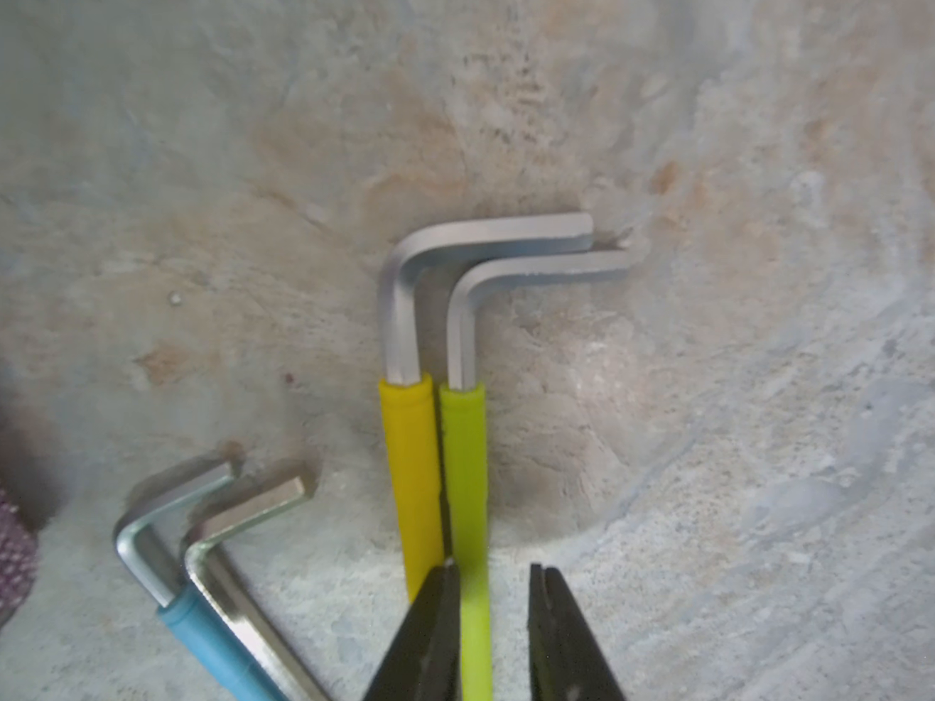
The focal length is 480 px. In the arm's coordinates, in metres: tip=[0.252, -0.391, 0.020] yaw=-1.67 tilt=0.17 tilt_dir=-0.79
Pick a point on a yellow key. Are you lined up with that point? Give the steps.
Yellow key: pixel (413, 457)
Going straight down, the gripper lands at: (498, 544)
Gap right in the picture ≈ -0.016 m
Gap up in the picture ≈ 0.028 m
Picture right, in the arm's axes = (cos(yaw), sin(yaw)) = (cos(-1.67), sin(-1.67)) = (-0.099, -0.995)
Picture up, in the arm's axes = (-sin(yaw), cos(yaw)) = (0.995, -0.099)
Move = gap right × picture right + gap up × picture up = -0.016 × (-0.099, -0.995) + 0.028 × (0.995, -0.099) = (0.029, 0.013) m
New position = tip + move = (0.252, -0.391) + (0.029, 0.013) = (0.281, -0.378) m
Distance to move = √(0.029² + 0.013²) = 0.032 m
Lined up (within 0.02 m)? 0.032 ≥ 0.02, so no
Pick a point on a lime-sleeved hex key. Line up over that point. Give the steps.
Lime-sleeved hex key: pixel (467, 457)
Going straight down, the gripper lands at: (498, 544)
Gap right in the picture ≈ -0.007 m
Gap up in the picture ≈ 0.026 m
Picture right, in the arm's axes = (cos(yaw), sin(yaw)) = (cos(-1.67), sin(-1.67)) = (-0.099, -0.995)
Picture up, in the arm's axes = (-sin(yaw), cos(yaw)) = (0.995, -0.099)
Move = gap right × picture right + gap up × picture up = -0.007 × (-0.099, -0.995) + 0.026 × (0.995, -0.099) = (0.027, 0.004) m
New position = tip + move = (0.252, -0.391) + (0.027, 0.004) = (0.279, -0.387) m
Distance to move = √(0.027² + 0.004²) = 0.027 m
Already lined up (within 0.02 m)? 0.027 ≥ 0.02, so no
